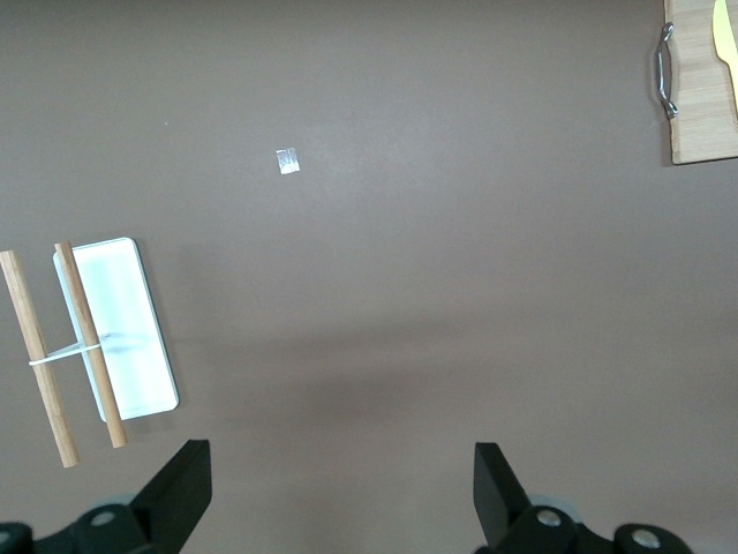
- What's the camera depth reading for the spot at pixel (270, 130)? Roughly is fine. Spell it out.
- Fifty-eight centimetres.
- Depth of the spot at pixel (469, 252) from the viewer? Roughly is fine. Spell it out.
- Sixty centimetres.
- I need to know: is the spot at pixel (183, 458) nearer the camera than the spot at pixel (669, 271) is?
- Yes.
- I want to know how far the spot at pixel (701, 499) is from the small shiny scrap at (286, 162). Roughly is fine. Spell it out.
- Seventy-seven centimetres.
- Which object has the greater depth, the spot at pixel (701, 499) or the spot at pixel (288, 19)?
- The spot at pixel (701, 499).
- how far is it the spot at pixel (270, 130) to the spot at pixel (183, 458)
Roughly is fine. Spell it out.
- Fifty-two centimetres.
